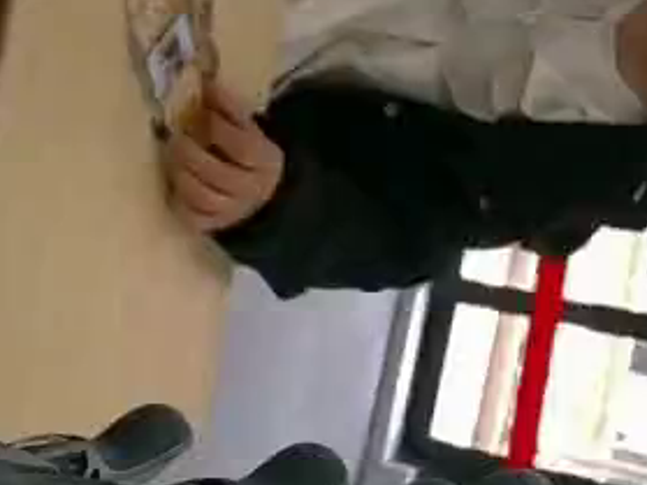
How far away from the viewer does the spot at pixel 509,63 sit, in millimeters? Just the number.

978

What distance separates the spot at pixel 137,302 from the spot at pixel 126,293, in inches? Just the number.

0.8

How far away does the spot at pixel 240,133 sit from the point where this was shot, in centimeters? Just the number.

72.1

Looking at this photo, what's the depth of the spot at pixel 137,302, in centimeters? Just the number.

70.2

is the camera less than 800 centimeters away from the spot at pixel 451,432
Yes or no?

Yes

